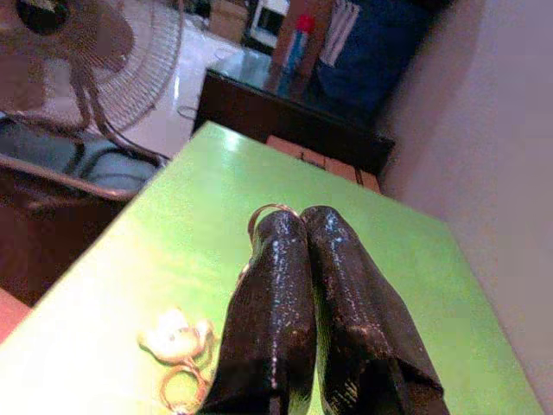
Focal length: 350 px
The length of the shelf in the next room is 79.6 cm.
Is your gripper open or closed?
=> Closed, or nearly so
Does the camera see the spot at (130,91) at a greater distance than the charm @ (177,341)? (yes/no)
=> Yes.
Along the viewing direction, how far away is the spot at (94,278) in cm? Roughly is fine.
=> 27 cm.
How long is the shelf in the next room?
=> 79.6 cm
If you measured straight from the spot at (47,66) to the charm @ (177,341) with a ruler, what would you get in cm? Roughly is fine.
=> 66 cm.
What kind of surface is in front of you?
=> It is a smooth, light green tabletop beside a plain wall.
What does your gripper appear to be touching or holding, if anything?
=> A thin, gold-coloured loop at the fingertips
